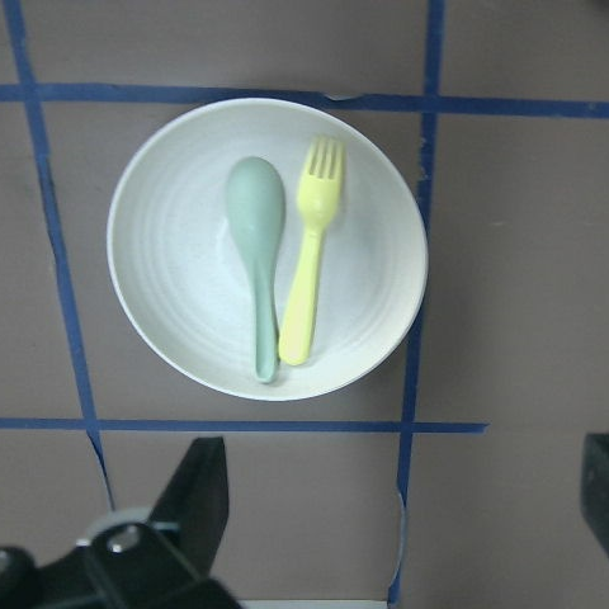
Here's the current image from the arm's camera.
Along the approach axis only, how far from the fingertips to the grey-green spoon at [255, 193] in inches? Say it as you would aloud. nine inches
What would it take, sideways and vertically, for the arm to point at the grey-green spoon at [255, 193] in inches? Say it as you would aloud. three inches left / two inches up
